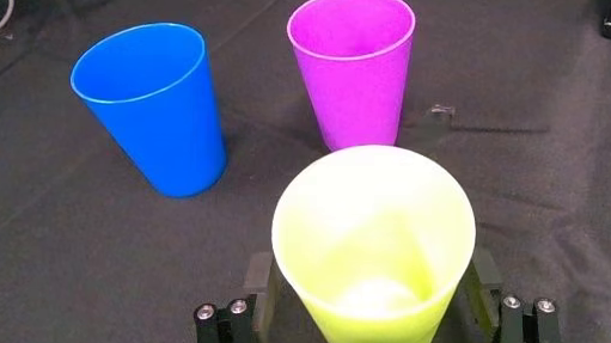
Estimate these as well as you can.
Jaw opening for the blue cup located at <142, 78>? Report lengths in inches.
2.2 in
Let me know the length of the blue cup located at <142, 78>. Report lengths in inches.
3.7 in
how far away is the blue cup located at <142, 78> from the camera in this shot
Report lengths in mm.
260 mm
